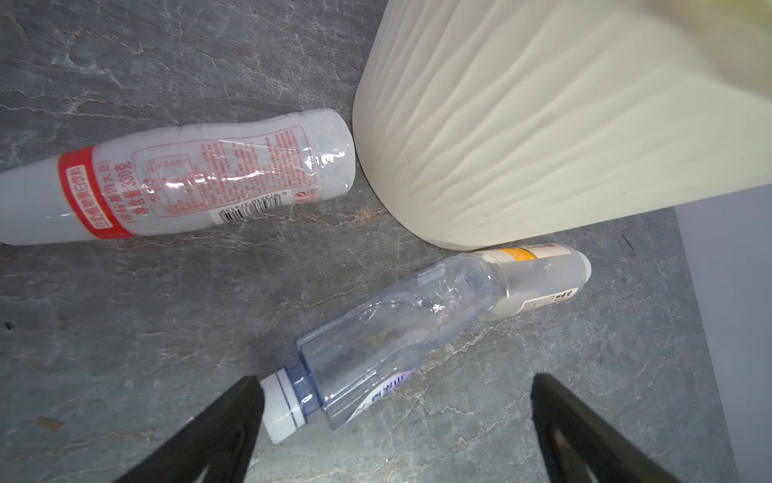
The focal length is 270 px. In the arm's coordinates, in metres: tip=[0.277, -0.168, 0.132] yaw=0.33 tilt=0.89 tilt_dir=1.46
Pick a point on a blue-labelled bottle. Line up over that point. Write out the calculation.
Blue-labelled bottle: pixel (363, 353)
Where the gripper would land: (332, 371)
Gap right in the picture ≈ 0.018 m
Gap up in the picture ≈ 0.009 m
Picture right, in the arm's axes = (cos(yaw), sin(yaw)) = (cos(0.33), sin(0.33)) = (0.946, 0.324)
Picture up, in the arm's axes = (-sin(yaw), cos(yaw)) = (-0.324, 0.946)
Move = gap right * picture right + gap up * picture up = 0.018 * (0.946, 0.324) + 0.009 * (-0.324, 0.946) = (0.014, 0.014) m
New position = tip + move = (0.277, -0.168) + (0.014, 0.014) = (0.291, -0.154) m
Length of the move = sqrt(0.014^2 + 0.014^2) = 0.01980 m
Already lined up (within 0.02 m)? 0.01980 < 0.02, so yes
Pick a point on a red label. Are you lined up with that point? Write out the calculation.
Red label: pixel (92, 210)
Where the gripper would land: (332, 371)
Gap right in the picture ≈ -0.119 m
Gap up in the picture ≈ 0.072 m
Picture right, in the arm's axes = (cos(yaw), sin(yaw)) = (cos(0.33), sin(0.33)) = (0.946, 0.324)
Picture up, in the arm's axes = (-sin(yaw), cos(yaw)) = (-0.324, 0.946)
Move = gap right * picture right + gap up * picture up = -0.119 * (0.946, 0.324) + 0.072 * (-0.324, 0.946) = (-0.136, 0.030) m
New position = tip + move = (0.277, -0.168) + (-0.136, 0.030) = (0.141, -0.138) m
Length of the move = sqrt((-0.136)^2 + 0.030^2) = 0.139 m
Lined up (within 0.02 m)? 0.139 >= 0.02, so no
